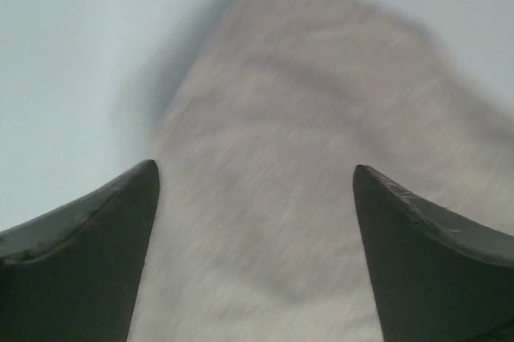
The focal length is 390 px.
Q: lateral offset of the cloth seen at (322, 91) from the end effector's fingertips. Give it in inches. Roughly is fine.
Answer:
2 inches right
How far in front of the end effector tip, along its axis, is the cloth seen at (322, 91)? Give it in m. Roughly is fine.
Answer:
0.13 metres
